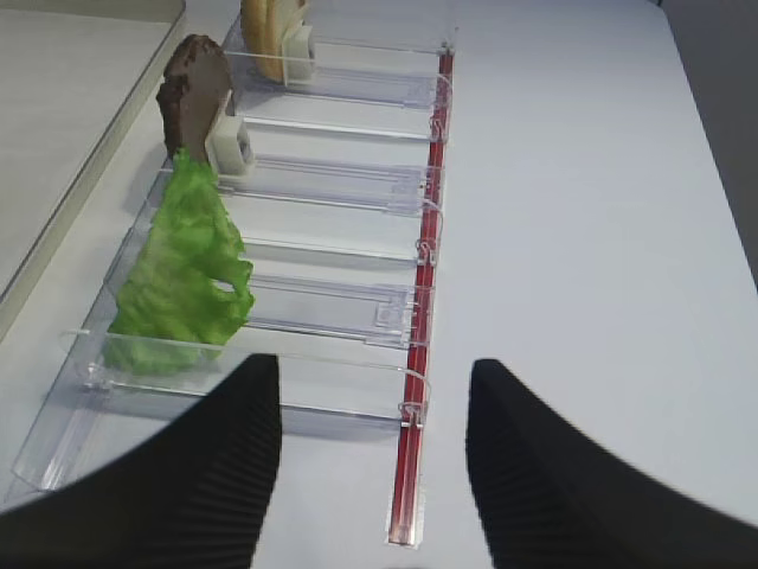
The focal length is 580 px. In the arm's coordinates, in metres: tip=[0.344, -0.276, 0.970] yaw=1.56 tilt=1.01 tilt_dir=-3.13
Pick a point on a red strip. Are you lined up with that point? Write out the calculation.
Red strip: pixel (417, 355)
Going straight down, the gripper lands at: (391, 550)
Gap right in the image ≈ 0.016 m
Gap up in the image ≈ 0.098 m
Image right, in the arm's axes = (cos(yaw), sin(yaw)) = (cos(1.56), sin(1.56)) = (0.011, 1.000)
Image up, in the arm's axes = (-sin(yaw), cos(yaw)) = (-1.000, 0.011)
Move = gap right × image right + gap up × image up = 0.016 × (0.011, 1.000) + 0.098 × (-1.000, 0.011) = (-0.098, 0.017) m
New position = tip + move = (0.344, -0.276) + (-0.098, 0.017) = (0.246, -0.259) m
Length of the move = √((-0.098)² + 0.017²) = 0.099 m
Lined up (within 0.02 m)? 0.099 ≥ 0.02, so no
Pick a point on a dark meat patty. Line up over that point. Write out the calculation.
Dark meat patty: pixel (193, 101)
Going straight down, the gripper lands at: (391, 550)
Gap right in the image ≈ -0.110 m
Gap up in the image ≈ 0.221 m
Image right, in the arm's axes = (cos(yaw), sin(yaw)) = (cos(1.56), sin(1.56)) = (0.011, 1.000)
Image up, in the arm's axes = (-sin(yaw), cos(yaw)) = (-1.000, 0.011)
Move = gap right × image right + gap up × image up = -0.110 × (0.011, 1.000) + 0.221 × (-1.000, 0.011) = (-0.222, -0.108) m
New position = tip + move = (0.344, -0.276) + (-0.222, -0.108) = (0.122, -0.384) m
Length of the move = √((-0.222)² + (-0.108)²) = 0.247 m
Lined up to begin with (within 0.02 m)? 0.247 ≥ 0.02, so no
